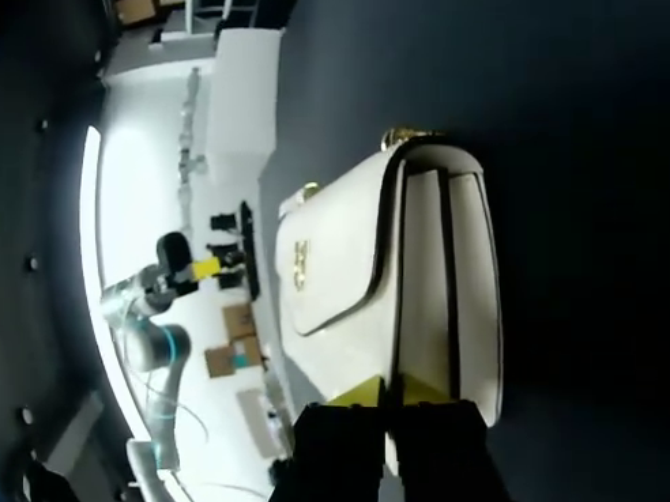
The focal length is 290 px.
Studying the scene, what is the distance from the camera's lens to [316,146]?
12.61 inches

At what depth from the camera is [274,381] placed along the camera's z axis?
2658 millimetres

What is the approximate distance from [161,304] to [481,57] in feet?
1.89

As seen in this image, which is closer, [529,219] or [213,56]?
[529,219]

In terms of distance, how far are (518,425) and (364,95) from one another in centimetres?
24.3

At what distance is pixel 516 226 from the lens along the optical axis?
100 mm

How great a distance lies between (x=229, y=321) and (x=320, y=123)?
265.0 cm

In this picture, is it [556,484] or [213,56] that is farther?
[213,56]

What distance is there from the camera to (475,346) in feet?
0.37

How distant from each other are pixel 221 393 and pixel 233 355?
640 mm

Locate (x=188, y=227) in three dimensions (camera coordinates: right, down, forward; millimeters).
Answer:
(-1092, -179, 1948)

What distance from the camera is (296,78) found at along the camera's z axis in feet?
1.33

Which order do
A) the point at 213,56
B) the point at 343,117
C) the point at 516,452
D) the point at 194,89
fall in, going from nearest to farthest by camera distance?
the point at 516,452 < the point at 343,117 < the point at 194,89 < the point at 213,56

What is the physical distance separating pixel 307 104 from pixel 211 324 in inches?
108.34

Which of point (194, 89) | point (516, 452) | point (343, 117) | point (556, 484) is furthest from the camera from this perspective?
point (194, 89)

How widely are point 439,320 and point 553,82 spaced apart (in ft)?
0.36

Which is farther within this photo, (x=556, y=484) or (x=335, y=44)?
(x=335, y=44)

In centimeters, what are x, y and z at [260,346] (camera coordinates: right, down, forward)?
(-75.9, 91.8, 269.5)

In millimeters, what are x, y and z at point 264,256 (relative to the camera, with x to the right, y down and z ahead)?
(-204, 14, 823)

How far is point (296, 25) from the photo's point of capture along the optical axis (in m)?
0.42

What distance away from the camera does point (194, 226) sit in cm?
247.8

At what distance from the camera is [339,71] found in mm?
248

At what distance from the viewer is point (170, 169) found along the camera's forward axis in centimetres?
250.6
